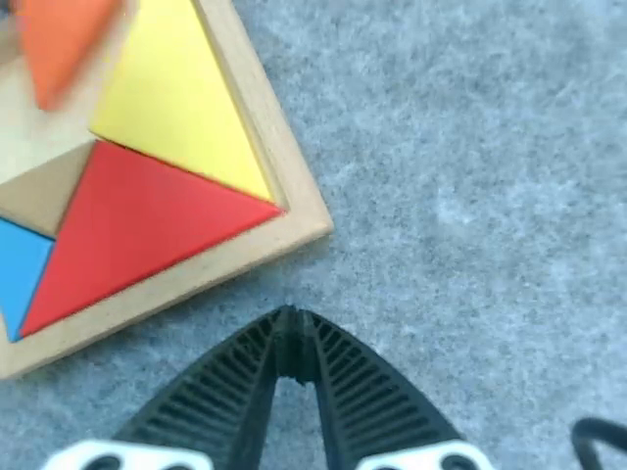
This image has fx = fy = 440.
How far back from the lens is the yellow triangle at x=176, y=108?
14.2 cm
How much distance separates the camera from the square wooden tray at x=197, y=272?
13.5 cm
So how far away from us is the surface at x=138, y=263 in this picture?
13.8 cm
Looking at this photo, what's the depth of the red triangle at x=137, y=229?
13.9 cm
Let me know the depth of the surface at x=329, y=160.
14.2 cm
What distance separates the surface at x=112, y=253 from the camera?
13.9 cm
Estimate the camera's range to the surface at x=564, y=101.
13.2 cm
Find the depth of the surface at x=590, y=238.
12.6 cm
